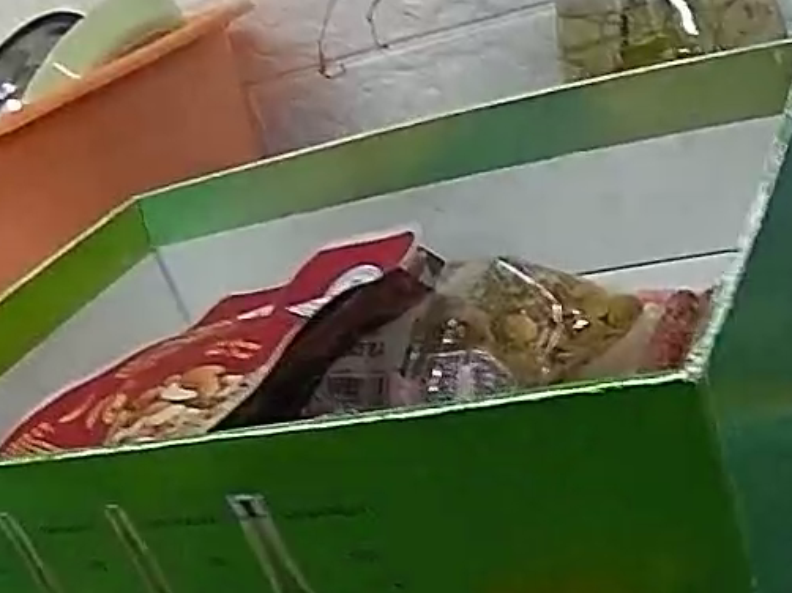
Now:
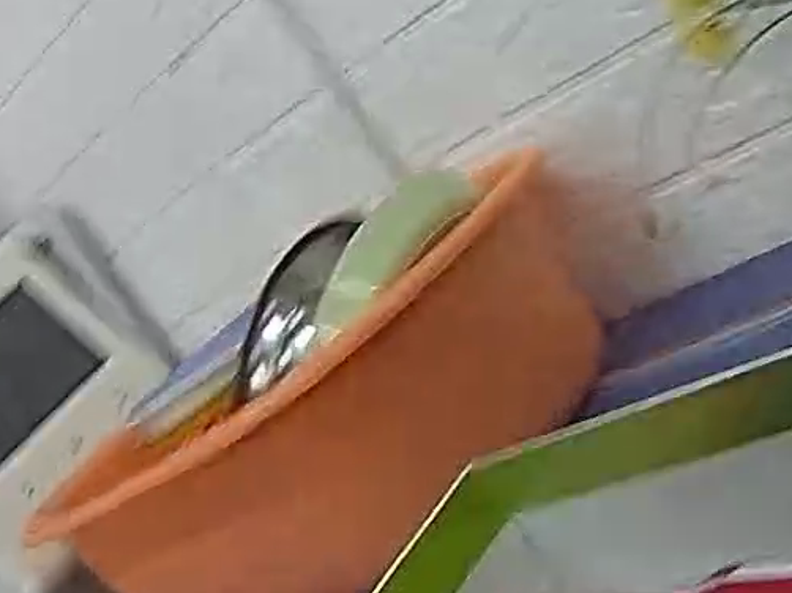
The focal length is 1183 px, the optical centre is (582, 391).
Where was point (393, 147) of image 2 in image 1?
out of view
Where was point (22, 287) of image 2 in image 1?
out of view
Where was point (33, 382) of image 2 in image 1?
out of view
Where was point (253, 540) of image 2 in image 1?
out of view
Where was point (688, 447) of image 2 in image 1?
[310, 196]
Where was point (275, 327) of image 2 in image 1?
out of view
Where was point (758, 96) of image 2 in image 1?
out of view
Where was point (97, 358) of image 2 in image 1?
out of view
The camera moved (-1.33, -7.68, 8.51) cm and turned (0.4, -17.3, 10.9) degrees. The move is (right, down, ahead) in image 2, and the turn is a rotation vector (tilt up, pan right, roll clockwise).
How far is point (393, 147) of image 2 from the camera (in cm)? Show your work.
In image 1: out of view, so can't triangulate
Estimated depth ≈ 69.5 cm
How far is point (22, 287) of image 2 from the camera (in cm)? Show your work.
In image 1: out of view, so can't triangulate
Estimated depth ≈ 81.9 cm
